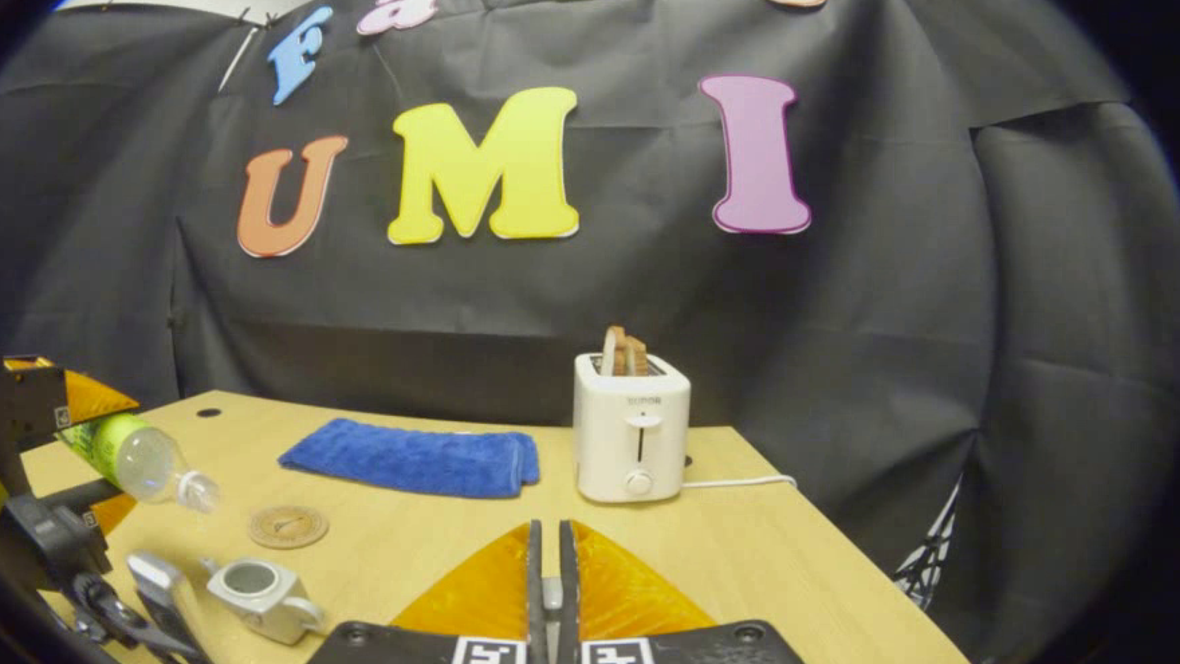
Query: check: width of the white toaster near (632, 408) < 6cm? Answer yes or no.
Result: No
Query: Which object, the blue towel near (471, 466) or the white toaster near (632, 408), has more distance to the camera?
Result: The blue towel
